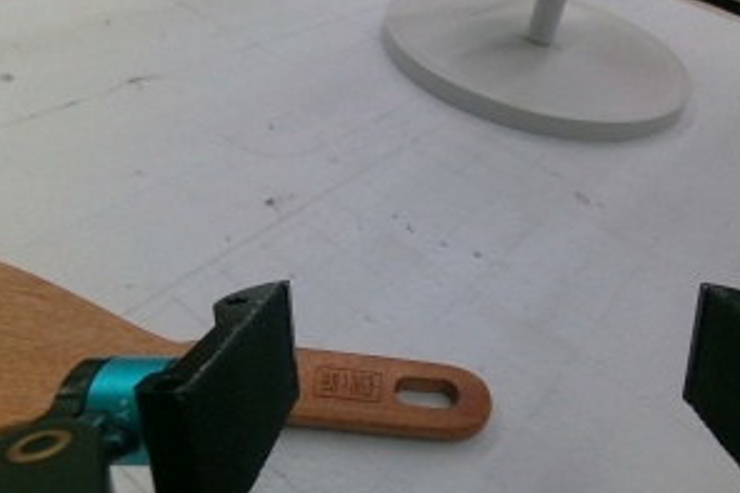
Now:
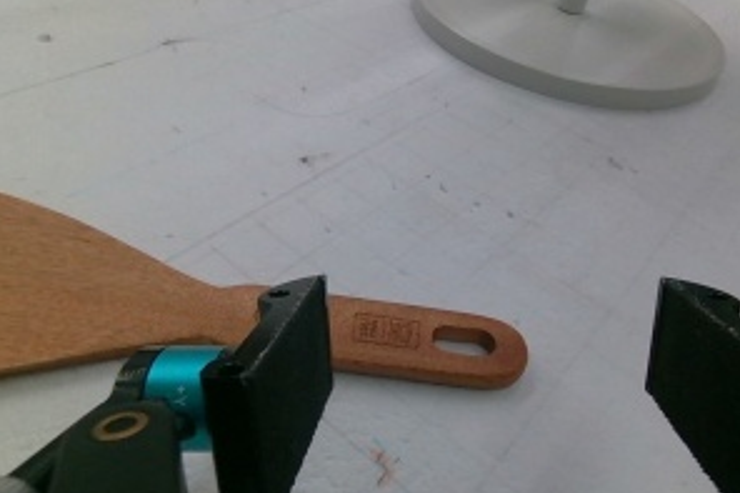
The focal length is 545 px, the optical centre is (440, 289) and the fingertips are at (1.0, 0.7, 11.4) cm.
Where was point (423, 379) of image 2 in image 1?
[384, 433]
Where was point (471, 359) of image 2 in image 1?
[433, 411]
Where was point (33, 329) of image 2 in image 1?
out of view
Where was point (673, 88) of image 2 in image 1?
[642, 119]
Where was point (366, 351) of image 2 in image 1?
[327, 406]
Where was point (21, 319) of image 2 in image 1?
out of view
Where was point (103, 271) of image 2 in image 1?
[58, 328]
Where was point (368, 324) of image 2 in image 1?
[330, 377]
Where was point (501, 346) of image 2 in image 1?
[464, 396]
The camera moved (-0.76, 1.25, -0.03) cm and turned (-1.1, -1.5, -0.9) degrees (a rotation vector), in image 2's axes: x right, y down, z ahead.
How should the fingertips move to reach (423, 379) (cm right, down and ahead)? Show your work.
Match in image 1: (384, 433)
Lens distortion: small
Without the rotation = (384, 433) rotated by (1.1, 1.5, 0.9) degrees = (396, 421)
Parallax in y = 421 − 379 = 42 px
Pixels from centre = 421 − 289 = 132 px
Depth = (focal length × move down − pixels from centre × move ahead) ÷ parallax = (545 × 1.25 − 132 × (-0.03)) ÷ 42 = (681.25 − (-3.96)) ÷ 42 = 685.21 ÷ 42 = 16.3 cm
Right of the camera = (x − centre x) × depth ÷ focal length = (423 − 440) × 16.3 ÷ 545 = -0.5 cm
Down from the camera = (y − centre y) × depth ÷ focal length = (379 − 289) × 16.3 ÷ 545 = 2.7 cm
From the fingertips = (right, down, depth) − fingertips = (-0.5, 2.7, 16.3) − (1.0, 0.7, 11.4) = (-1.5, 2.0, 4.9) cm
Would the fingertips close on that exact spot? no
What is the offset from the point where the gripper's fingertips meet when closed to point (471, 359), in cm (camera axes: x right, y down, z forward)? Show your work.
Match in image 1: (433, 411)
Lens distortion: small
Without the rotation = (433, 411) rotated by (1.1, 1.5, 0.9) degrees = (445, 400)
Parallax in y = 400 − 359 = 41 px
Pixels from centre = 400 − 289 = 111 px
Depth = (focal length × move down − pixels from centre × move ahead) ÷ parallax = (545 × 1.25 − 111 × (-0.03)) ÷ 41 = (681.25 − (-3.33)) ÷ 41 = 684.58 ÷ 41 = 16.7 cm
Right of the camera = (x − centre x) × depth ÷ focal length = (471 − 440) × 16.7 ÷ 545 = 0.9 cm
Down from the camera = (y − centre y) × depth ÷ focal length = (359 − 289) × 16.7 ÷ 545 = 2.1 cm
From the fingertips = (right, down, depth) − fingertips = (0.9, 2.1, 16.7) − (1.0, 0.7, 11.4) = (-0.1, 1.4, 5.3) cm
Would the fingertips close on that exact spot? no
